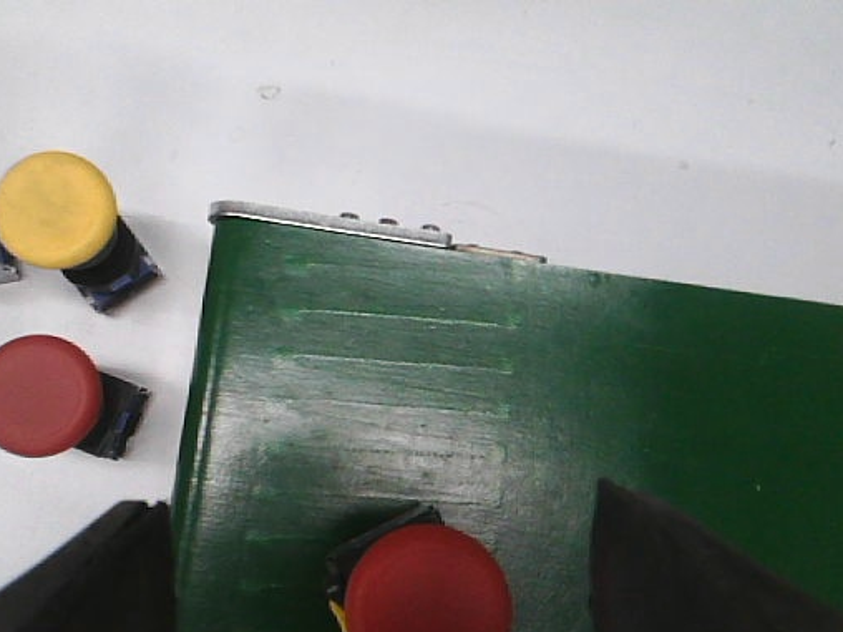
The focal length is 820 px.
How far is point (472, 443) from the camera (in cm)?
26.9
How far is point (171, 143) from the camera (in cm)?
34.1
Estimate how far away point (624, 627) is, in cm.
11.2
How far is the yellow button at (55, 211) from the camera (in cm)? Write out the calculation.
Real span: about 3.8 cm
Endpoints: (11, 167), (97, 253)
Apparent span = sqrt((97 - 11)^2 + (253 - 167)^2) = 122 px
Depth = focal length * real span / apparent span = 820 * 3.8 / 122 = 25.5 cm
